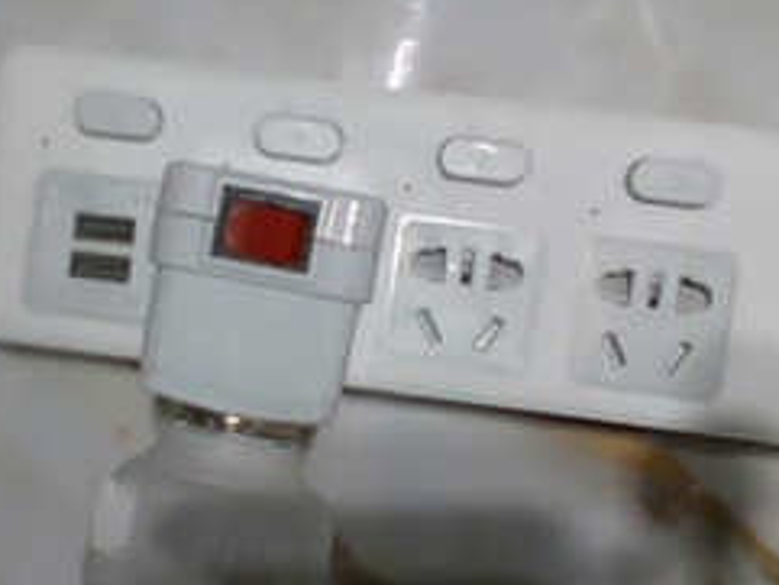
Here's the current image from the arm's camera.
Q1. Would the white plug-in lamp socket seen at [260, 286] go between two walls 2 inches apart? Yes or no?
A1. Yes

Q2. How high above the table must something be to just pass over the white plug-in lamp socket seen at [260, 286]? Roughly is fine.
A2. Approximately 4 inches

